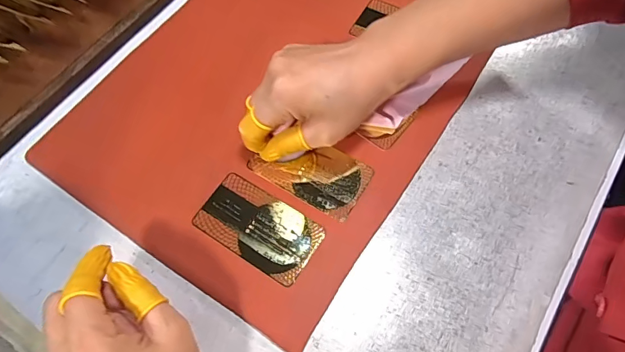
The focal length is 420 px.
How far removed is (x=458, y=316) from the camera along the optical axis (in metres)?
0.279

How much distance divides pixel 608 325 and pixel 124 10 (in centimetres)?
41.1

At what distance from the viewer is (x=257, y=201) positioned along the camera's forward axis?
0.308 meters

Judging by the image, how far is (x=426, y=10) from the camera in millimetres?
280

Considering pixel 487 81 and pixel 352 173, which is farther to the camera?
pixel 487 81

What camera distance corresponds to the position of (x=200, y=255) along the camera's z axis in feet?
0.964

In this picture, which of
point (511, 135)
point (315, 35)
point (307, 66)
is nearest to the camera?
point (307, 66)

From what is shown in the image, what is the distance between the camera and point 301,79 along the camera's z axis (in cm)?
26.8

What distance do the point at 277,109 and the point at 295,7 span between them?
0.761ft

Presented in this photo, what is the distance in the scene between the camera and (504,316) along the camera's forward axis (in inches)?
10.94

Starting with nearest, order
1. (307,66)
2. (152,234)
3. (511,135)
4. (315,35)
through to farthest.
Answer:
(307,66), (152,234), (511,135), (315,35)

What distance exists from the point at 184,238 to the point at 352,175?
0.129 metres

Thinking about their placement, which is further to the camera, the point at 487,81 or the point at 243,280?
the point at 487,81

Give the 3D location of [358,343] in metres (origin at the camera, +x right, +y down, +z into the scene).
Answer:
(0.030, 0.108, 0.274)

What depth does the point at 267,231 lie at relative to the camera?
11.75 inches

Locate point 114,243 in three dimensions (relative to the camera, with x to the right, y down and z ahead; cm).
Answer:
(-14.2, 4.8, 30.4)

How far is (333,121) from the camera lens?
0.923 ft

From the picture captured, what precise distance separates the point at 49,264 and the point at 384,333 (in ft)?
0.783

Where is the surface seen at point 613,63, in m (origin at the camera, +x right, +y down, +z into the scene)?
(0.259, -0.096, 0.363)

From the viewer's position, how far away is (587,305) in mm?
334

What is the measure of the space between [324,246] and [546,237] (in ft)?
0.519

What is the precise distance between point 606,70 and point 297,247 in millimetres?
305

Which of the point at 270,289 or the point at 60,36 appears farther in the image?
the point at 60,36
